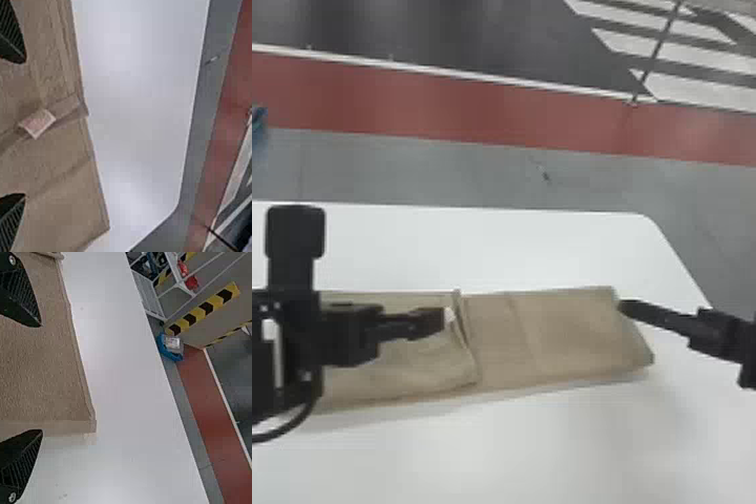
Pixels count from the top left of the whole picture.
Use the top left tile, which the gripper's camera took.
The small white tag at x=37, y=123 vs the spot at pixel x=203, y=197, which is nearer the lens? small white tag at x=37, y=123
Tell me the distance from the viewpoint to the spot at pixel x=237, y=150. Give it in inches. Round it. 155
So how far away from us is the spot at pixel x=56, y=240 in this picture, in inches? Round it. 17
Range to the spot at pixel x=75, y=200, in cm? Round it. 41
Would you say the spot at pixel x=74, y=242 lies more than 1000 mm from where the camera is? no
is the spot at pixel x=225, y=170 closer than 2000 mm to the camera no
